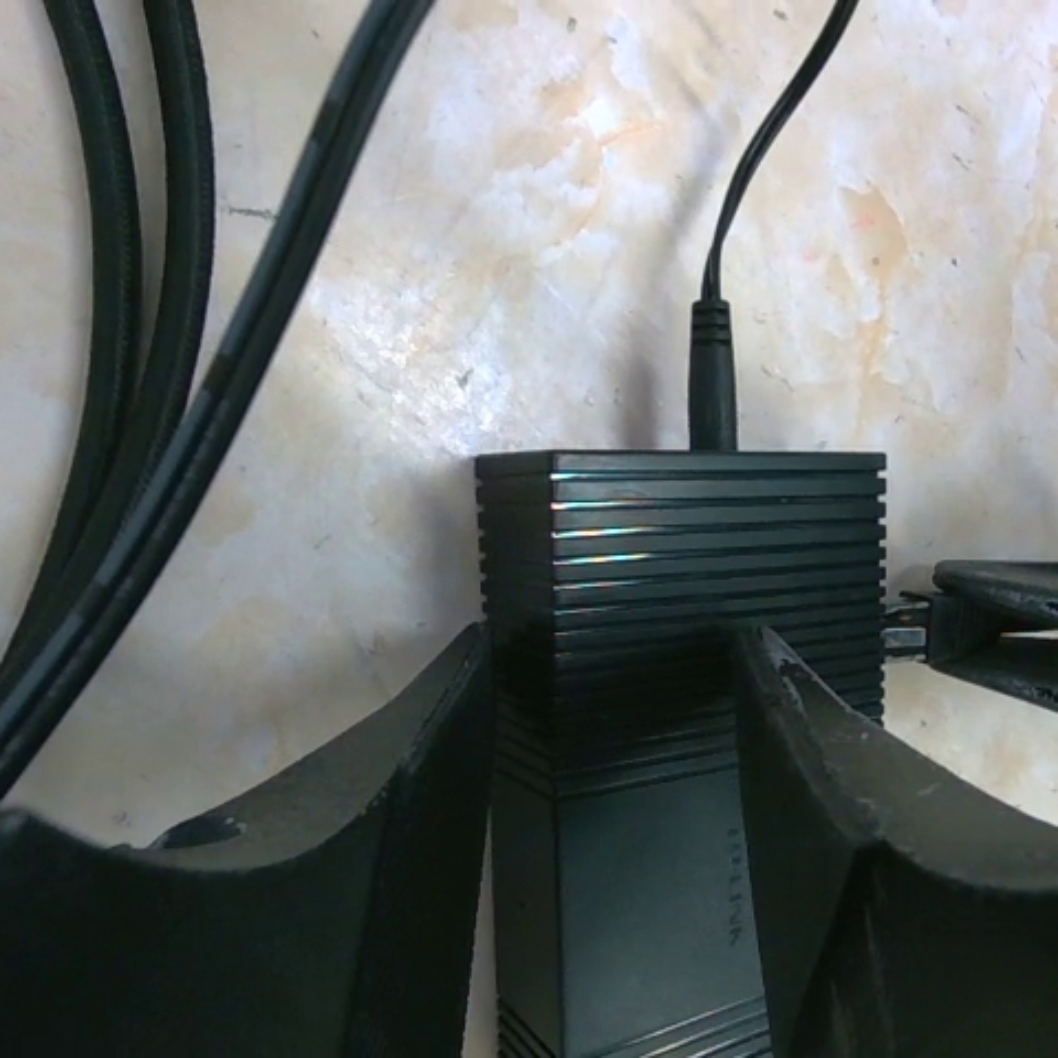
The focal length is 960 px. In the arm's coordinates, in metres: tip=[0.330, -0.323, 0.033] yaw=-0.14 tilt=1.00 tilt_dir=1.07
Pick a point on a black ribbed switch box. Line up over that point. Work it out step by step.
Black ribbed switch box: pixel (653, 549)
Where the gripper would land: (619, 652)
Offset right in the image ~ 0.001 m
Offset up in the image ~ 0.016 m
Image right, in the arm's axes = (cos(yaw), sin(yaw)) = (cos(-0.14), sin(-0.14)) = (0.990, -0.140)
Image up, in the arm's axes = (-sin(yaw), cos(yaw)) = (0.140, 0.990)
Move = offset right * image right + offset up * image up = 0.001 * (0.990, -0.140) + 0.016 * (0.140, 0.990) = (0.003, 0.016) m
Target = tip + move = (0.330, -0.323) + (0.003, 0.016) = (0.333, -0.307) m
Distance to move = sqrt(0.003**2 + 0.016**2) = 0.016 m
Lined up already (within 0.02 m)? 0.016 < 0.02, so yes
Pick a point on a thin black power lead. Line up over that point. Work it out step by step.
Thin black power lead: pixel (710, 320)
Where the gripper would land: (619, 652)
Offset right in the image ~ 0.020 m
Offset up in the image ~ 0.056 m
Image right, in the arm's axes = (cos(yaw), sin(yaw)) = (cos(-0.14), sin(-0.14)) = (0.990, -0.140)
Image up, in the arm's axes = (-sin(yaw), cos(yaw)) = (0.140, 0.990)
Move = offset right * image right + offset up * image up = 0.020 * (0.990, -0.140) + 0.056 * (0.140, 0.990) = (0.028, 0.053) m
Target = tip + move = (0.330, -0.323) + (0.028, 0.053) = (0.358, -0.270) m
Distance to move = sqrt(0.028**2 + 0.053**2) = 0.060 m
Lined up already (within 0.02 m)? 0.060 >= 0.02, so no
